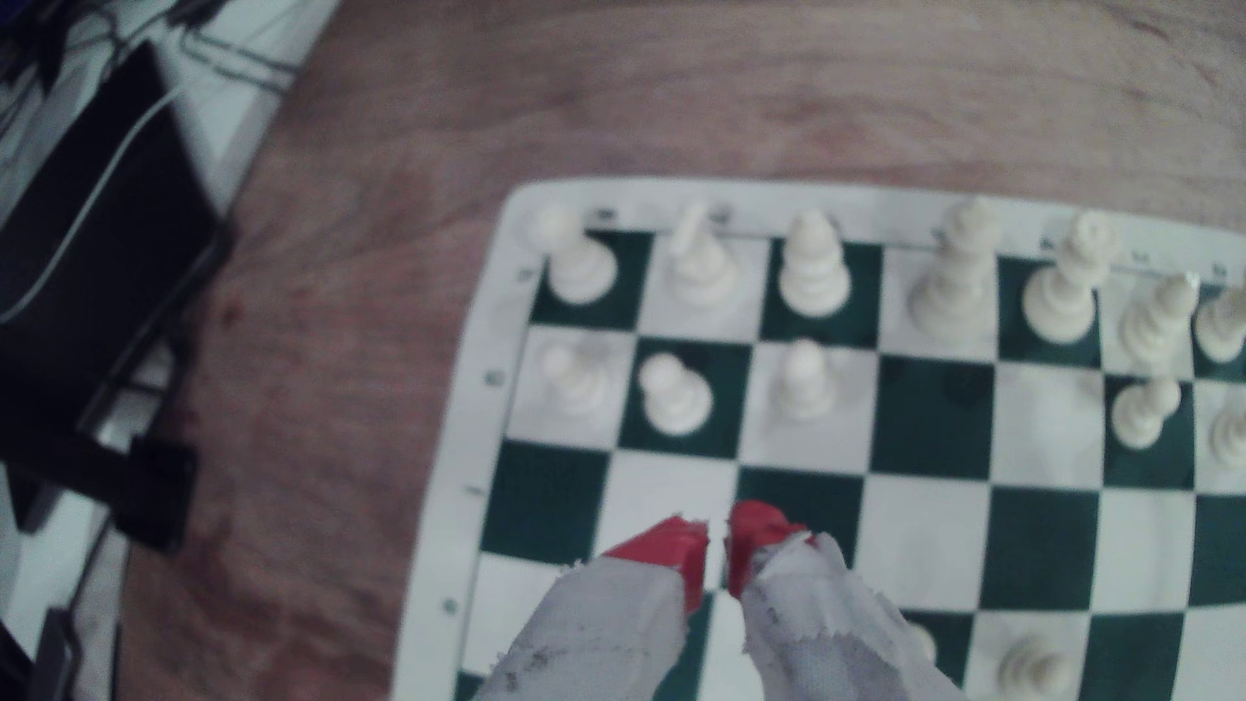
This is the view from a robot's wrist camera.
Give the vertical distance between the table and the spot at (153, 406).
About 0.0 centimeters

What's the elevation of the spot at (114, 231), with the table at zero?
About 1.6 centimeters

